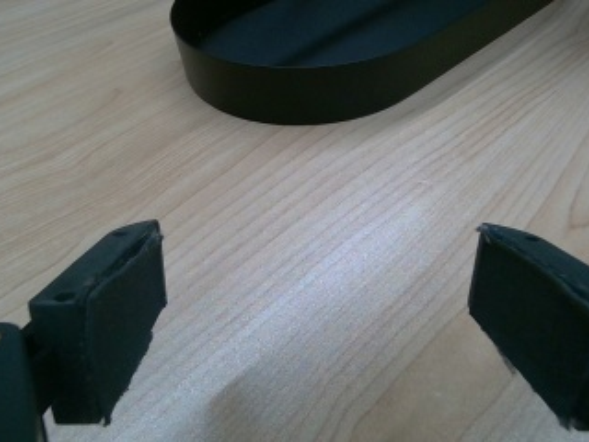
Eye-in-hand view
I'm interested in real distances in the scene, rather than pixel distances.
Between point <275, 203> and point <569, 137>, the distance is 17.1 cm.
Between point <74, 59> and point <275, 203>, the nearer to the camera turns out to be point <275, 203>.
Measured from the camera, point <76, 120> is 25.6 cm away.
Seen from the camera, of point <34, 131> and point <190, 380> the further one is point <34, 131>.
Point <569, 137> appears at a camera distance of 23.0 cm.
